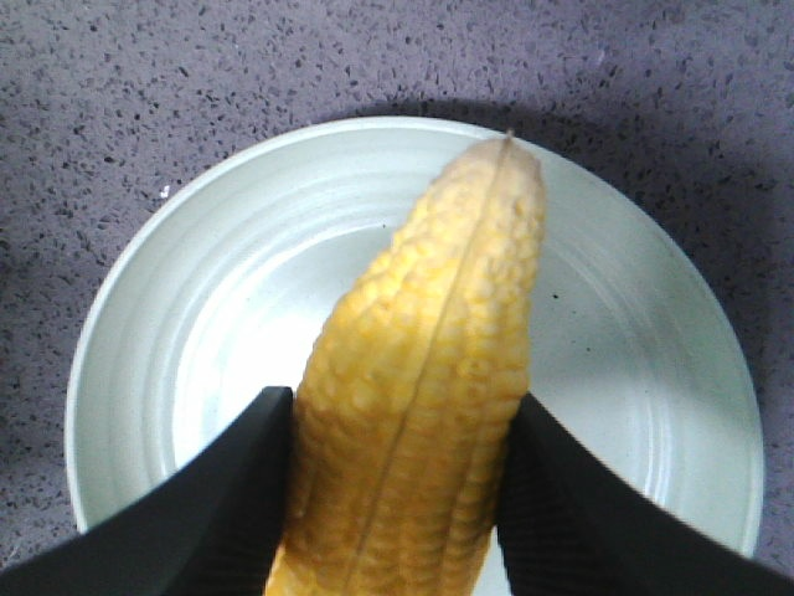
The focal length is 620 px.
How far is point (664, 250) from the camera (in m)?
0.161
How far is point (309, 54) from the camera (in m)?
0.193
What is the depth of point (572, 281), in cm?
17.3
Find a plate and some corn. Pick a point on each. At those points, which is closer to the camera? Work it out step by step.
Plate: pixel (211, 309), depth ≈ 19.3 cm
Corn: pixel (414, 384), depth ≈ 9.6 cm
Comparison: 9.6 < 19.3
Closer to the camera: corn
